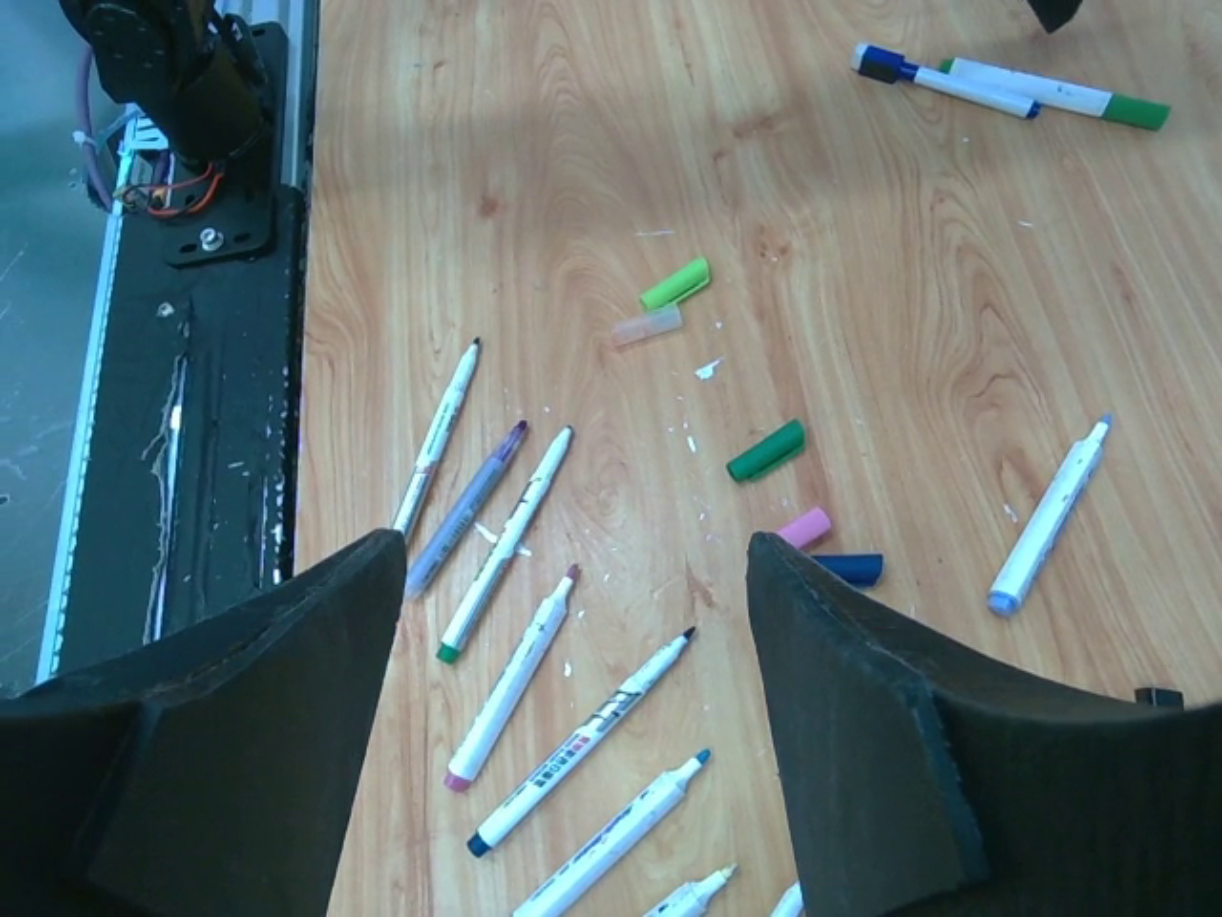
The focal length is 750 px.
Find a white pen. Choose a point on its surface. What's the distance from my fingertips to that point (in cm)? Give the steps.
Where the fingertips would meet: pixel (573, 551), depth ≈ 14.9 cm
White pen: pixel (503, 553), depth ≈ 36.0 cm
Forward = object depth - fingertip depth = 36.0 - 14.9 = 21.1 cm
Right of the fingertips ≈ -4.3 cm
Down from the fingertips ≈ 2.8 cm
Straight-line distance = √(forward² + right² + down²) = √(21.1² + (-4.3)² + 2.8²) = 21.7 cm
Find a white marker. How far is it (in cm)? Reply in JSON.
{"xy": [1037, 539], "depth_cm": 33.1}
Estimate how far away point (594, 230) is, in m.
0.433
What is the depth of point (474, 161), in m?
0.465
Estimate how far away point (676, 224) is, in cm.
42.7
